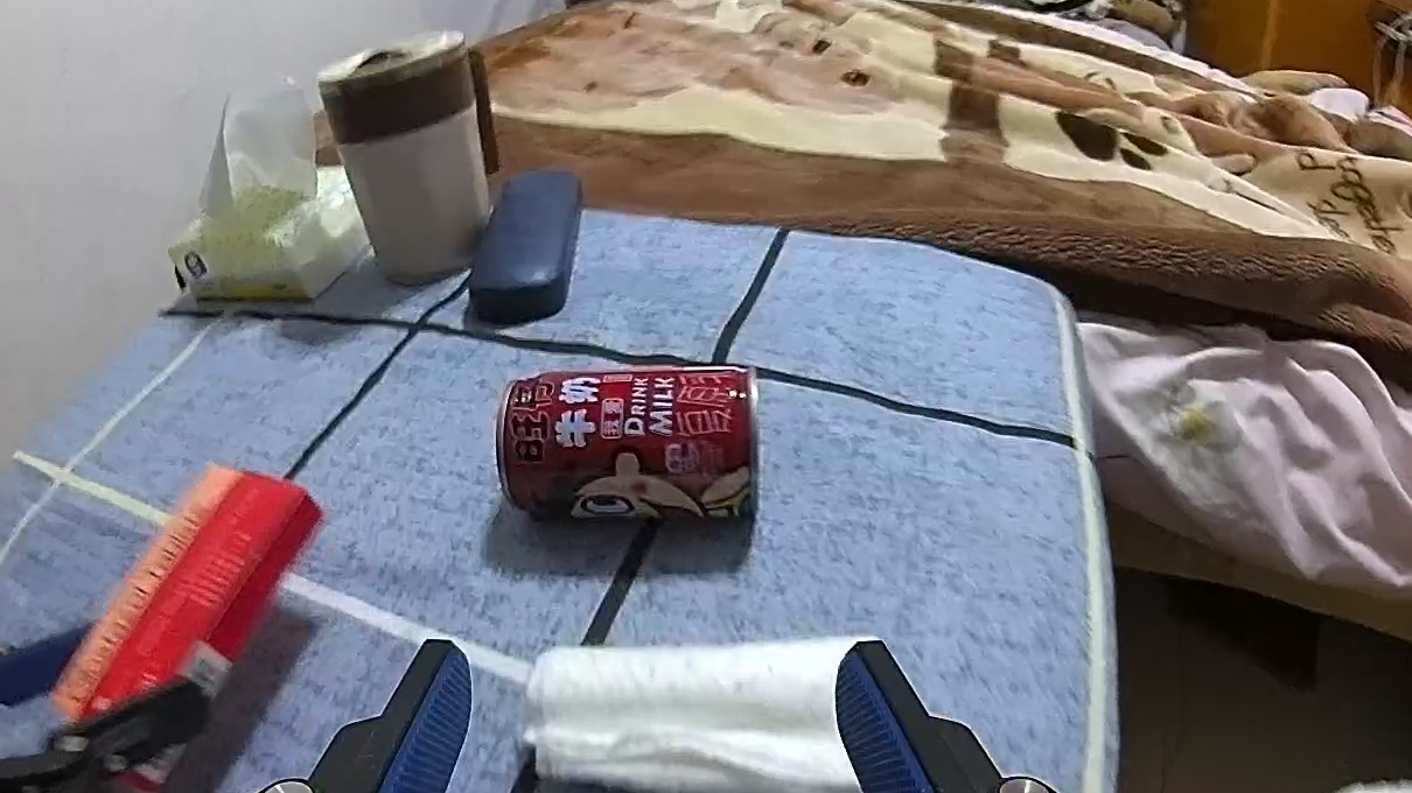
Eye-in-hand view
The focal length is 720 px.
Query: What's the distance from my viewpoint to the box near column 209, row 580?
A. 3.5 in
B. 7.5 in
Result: B. 7.5 in
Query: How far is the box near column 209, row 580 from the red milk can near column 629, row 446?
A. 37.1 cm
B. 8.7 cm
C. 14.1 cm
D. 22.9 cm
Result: C. 14.1 cm
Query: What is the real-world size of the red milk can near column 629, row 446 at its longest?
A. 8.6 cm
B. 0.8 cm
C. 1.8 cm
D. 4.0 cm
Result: A. 8.6 cm
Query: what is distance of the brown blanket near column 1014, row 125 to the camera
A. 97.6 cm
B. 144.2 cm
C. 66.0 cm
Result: C. 66.0 cm
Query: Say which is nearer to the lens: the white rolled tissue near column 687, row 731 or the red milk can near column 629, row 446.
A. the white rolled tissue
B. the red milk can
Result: A. the white rolled tissue
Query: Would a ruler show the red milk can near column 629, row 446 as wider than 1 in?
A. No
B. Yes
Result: B. Yes
